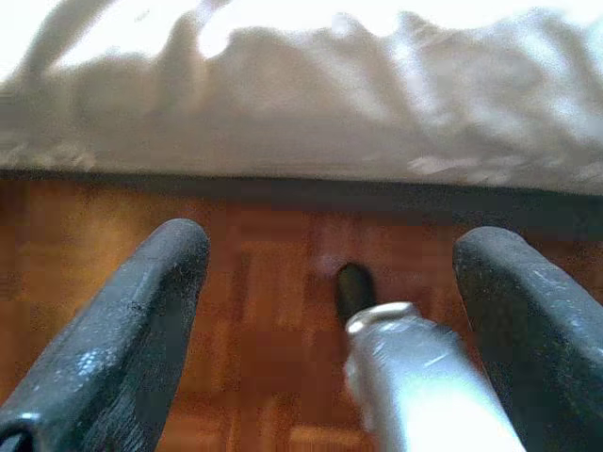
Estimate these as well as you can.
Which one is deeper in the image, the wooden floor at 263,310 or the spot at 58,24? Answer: The wooden floor at 263,310
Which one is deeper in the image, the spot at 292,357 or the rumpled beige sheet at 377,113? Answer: The spot at 292,357
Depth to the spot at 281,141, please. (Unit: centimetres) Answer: 32.2 cm
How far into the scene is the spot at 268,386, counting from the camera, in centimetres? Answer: 72.1 cm
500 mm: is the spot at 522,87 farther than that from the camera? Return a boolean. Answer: False
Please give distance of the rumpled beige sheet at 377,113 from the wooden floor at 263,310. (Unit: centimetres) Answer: 51.8 cm
